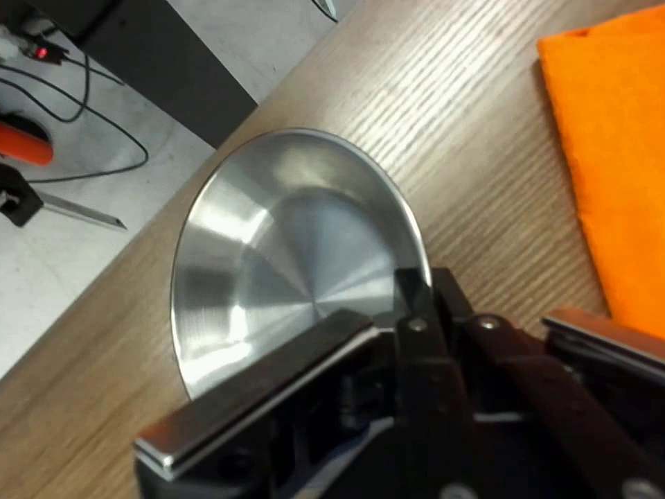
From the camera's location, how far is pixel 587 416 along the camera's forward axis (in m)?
0.086

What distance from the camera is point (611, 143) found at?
222 millimetres

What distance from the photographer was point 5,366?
3.748ft

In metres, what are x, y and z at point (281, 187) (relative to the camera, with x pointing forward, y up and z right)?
(0.203, 0.025, -0.020)

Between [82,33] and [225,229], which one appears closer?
[225,229]

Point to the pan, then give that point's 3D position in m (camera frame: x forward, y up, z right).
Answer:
[291, 263], at (0.205, -0.006, -0.017)

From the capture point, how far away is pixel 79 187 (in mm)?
1167

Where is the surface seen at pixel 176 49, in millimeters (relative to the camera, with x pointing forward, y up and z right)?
(486, 190, -147)

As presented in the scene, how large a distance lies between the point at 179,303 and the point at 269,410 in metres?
0.129

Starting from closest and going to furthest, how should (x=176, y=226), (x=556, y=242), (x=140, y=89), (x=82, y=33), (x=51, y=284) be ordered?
(x=556, y=242) → (x=176, y=226) → (x=82, y=33) → (x=140, y=89) → (x=51, y=284)

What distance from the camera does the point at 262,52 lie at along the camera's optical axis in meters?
1.079

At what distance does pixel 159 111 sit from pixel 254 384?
1148 mm

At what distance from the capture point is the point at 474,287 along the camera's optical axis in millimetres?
239

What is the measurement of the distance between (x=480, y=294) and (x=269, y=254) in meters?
0.102

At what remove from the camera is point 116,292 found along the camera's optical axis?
0.277 meters

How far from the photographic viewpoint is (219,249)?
21.3 centimetres

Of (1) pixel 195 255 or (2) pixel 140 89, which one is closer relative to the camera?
(1) pixel 195 255

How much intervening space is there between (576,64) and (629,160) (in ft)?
0.161
